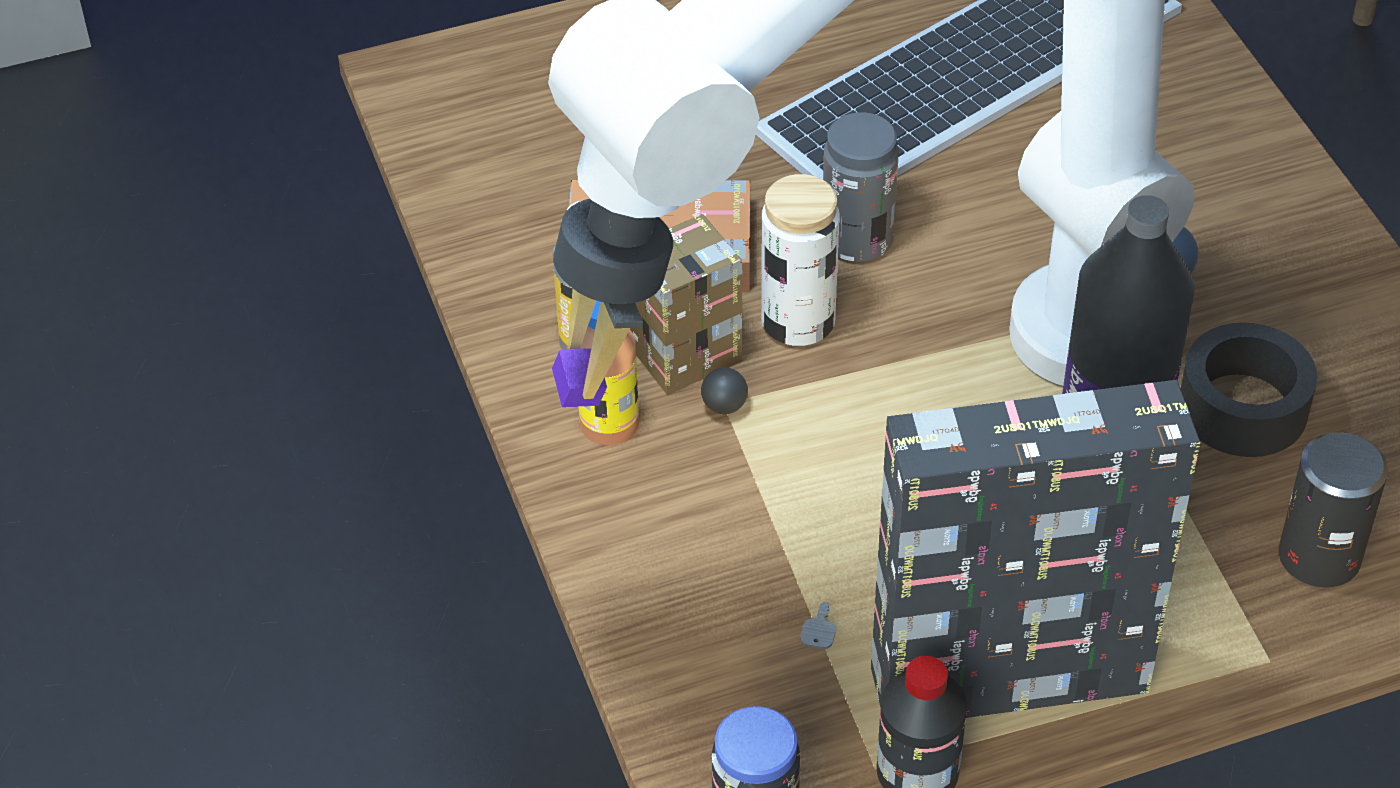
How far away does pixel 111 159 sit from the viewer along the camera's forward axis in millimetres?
3527

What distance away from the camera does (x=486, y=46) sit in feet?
8.223

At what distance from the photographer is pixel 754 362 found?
2228 millimetres

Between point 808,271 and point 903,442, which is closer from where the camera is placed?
point 903,442

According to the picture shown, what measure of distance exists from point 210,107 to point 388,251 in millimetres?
393

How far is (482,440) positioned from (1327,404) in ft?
4.200

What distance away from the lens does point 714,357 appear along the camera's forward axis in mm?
2203

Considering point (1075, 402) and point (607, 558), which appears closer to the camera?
point (1075, 402)

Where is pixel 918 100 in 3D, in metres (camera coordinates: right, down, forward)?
(0.205, -0.276, 2.422)

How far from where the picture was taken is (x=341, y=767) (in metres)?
2.871

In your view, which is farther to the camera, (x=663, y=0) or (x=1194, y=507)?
(x=663, y=0)

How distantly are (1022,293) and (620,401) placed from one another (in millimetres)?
370

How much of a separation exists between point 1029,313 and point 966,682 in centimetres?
40.2

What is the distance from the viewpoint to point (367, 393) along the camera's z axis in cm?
323.9

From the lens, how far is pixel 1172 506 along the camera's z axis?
1817mm

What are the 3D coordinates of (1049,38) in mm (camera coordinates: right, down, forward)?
(336, -342, 2478)

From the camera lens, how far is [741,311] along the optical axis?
7.153 ft
